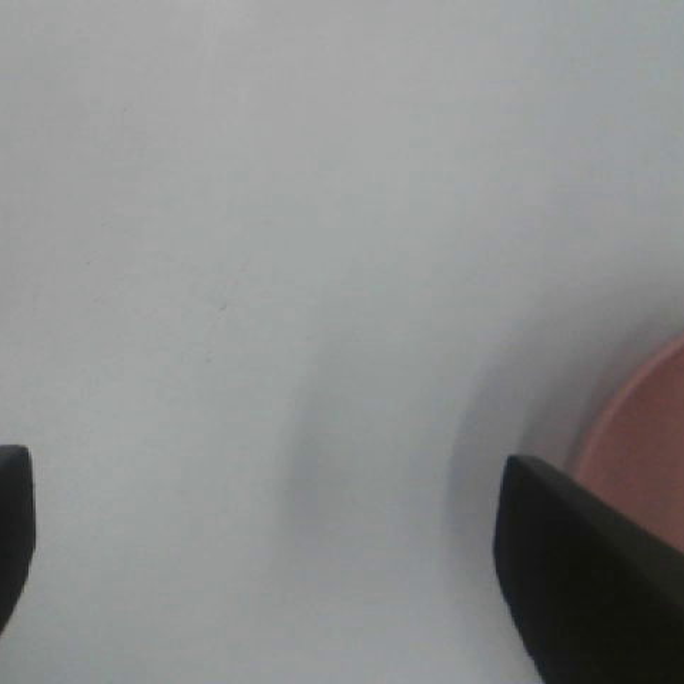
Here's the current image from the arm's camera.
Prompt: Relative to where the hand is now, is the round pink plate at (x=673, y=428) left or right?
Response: Right, that's it.

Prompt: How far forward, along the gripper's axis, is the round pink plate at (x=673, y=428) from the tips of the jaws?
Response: Still 132 mm.

